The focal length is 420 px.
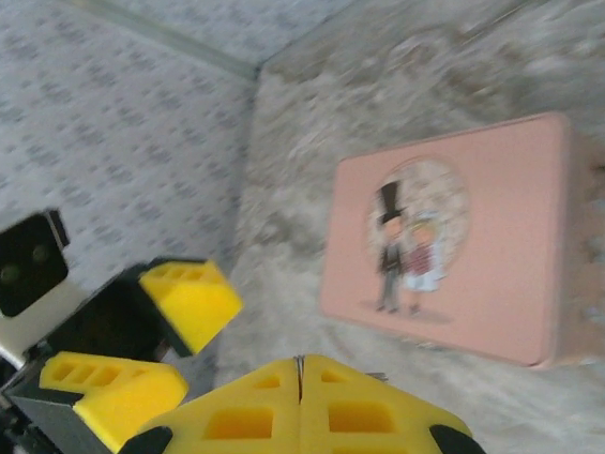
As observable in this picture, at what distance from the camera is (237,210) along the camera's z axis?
91.9cm

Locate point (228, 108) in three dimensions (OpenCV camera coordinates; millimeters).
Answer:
(-162, -260, 910)

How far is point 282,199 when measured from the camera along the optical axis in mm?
723

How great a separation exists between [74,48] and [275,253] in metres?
0.52

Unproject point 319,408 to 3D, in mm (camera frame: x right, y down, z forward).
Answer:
(3, 30, 70)

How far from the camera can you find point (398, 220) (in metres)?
0.39

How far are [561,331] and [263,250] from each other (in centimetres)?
52.5

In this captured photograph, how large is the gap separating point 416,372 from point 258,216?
426 millimetres

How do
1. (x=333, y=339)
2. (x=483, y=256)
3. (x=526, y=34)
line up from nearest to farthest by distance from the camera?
(x=483, y=256), (x=526, y=34), (x=333, y=339)

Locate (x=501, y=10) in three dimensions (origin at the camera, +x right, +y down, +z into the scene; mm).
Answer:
(210, -229, 437)

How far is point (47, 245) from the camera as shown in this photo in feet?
0.65

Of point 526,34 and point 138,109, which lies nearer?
point 526,34

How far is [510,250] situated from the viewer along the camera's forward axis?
30.1 cm

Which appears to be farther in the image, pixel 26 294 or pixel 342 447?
pixel 26 294

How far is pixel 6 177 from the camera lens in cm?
67.6

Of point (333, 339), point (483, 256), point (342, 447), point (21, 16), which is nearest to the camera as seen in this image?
point (342, 447)

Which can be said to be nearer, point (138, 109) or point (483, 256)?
point (483, 256)

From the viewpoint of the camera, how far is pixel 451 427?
2.48 inches

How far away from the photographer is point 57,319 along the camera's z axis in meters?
0.20

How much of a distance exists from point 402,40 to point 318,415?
573 millimetres

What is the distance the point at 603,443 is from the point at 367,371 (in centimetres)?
24.0

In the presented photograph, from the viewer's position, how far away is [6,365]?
0.18 metres

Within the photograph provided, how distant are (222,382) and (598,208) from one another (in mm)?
673
